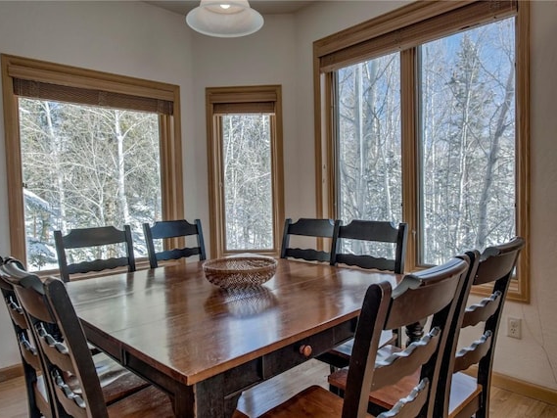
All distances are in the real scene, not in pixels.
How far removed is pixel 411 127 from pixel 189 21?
1.64 m

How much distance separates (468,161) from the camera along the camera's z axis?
2.45m

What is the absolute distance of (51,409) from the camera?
1.25 m

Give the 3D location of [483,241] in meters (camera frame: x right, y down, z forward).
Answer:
(1.28, 0.20, 2.42)

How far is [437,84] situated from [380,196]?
868mm

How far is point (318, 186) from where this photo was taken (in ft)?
10.8

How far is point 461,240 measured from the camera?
251cm

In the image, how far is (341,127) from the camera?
127 inches

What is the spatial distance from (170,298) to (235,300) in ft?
0.86

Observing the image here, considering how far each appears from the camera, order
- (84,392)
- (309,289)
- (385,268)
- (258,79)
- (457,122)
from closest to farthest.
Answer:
(84,392)
(309,289)
(385,268)
(457,122)
(258,79)

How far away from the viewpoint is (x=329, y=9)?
122 inches

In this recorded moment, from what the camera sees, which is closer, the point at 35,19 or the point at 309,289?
the point at 309,289

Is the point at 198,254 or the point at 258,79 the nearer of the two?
the point at 198,254

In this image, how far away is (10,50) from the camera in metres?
2.52

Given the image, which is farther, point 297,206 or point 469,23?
point 297,206

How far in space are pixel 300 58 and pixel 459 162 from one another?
165 centimetres

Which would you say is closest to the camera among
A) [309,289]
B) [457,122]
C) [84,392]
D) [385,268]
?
[84,392]

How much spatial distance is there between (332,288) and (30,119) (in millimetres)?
2472

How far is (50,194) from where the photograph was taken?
9.20ft

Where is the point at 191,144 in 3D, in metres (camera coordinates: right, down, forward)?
(-0.79, -0.59, 3.48)

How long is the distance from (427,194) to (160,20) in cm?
260

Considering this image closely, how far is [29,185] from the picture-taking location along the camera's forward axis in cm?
270

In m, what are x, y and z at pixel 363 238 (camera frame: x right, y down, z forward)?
(0.47, 0.16, 2.12)
